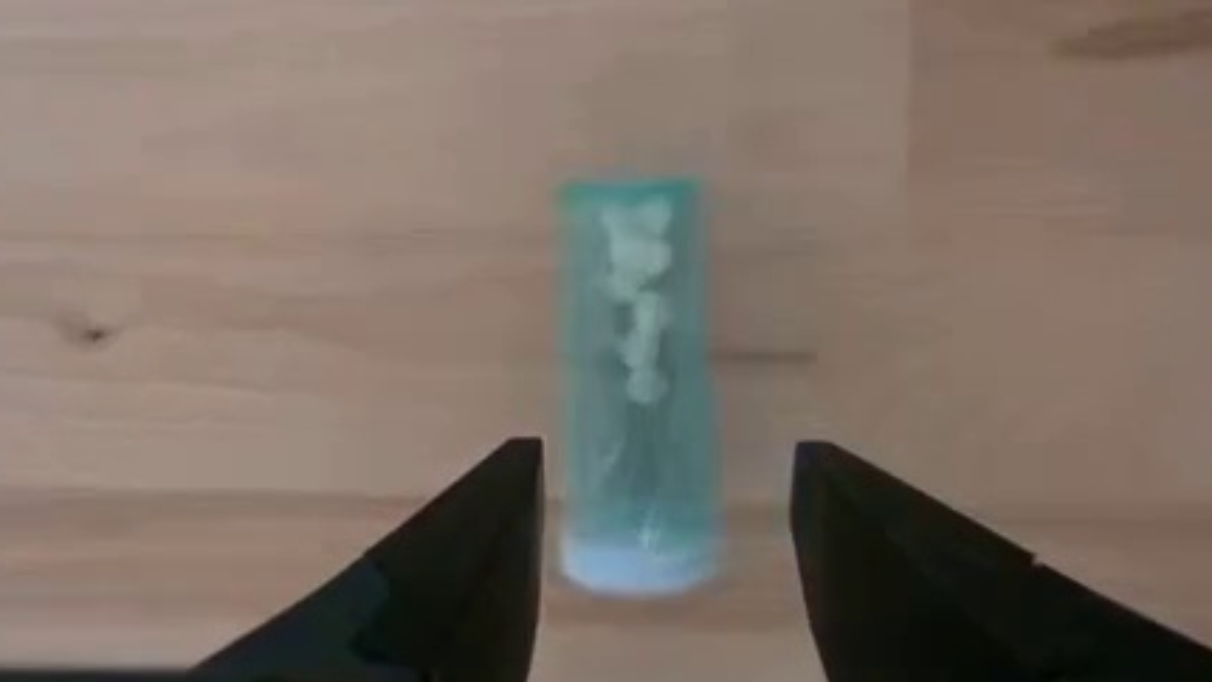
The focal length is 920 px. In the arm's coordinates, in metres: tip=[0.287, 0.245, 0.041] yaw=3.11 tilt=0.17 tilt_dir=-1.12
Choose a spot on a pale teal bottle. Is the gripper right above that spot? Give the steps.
Pale teal bottle: at (632, 362)
Spot straight below the gripper: (674, 375)
Offset right in the picture ≈ -0.007 m
Offset up in the picture ≈ 0.002 m
Picture right, in the arm's axes = (cos(yaw), sin(yaw)) = (cos(3.11), sin(3.11)) = (-1.000, 0.032)
Picture up, in the arm's axes = (-sin(yaw), cos(yaw)) = (-0.032, -1.000)
Move = offset right × picture right + offset up × picture up = -0.007 × (-1.000, 0.032) + 0.002 × (-0.032, -1.000) = (0.007, -0.002) m
New position = tip + move = (0.287, 0.245) + (0.007, -0.002) = (0.294, 0.243) m
Length of the move = √(0.007² + (-0.002)²) = 0.007 m
Lined up (within 0.02 m)? 0.007 < 0.02, so yes
